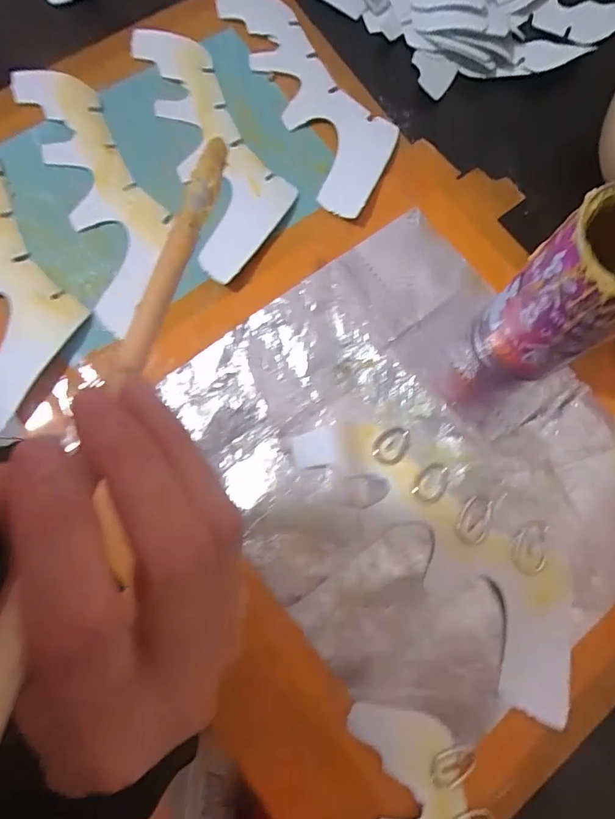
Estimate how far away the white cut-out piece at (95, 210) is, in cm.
33.3
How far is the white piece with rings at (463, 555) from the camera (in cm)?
29.4
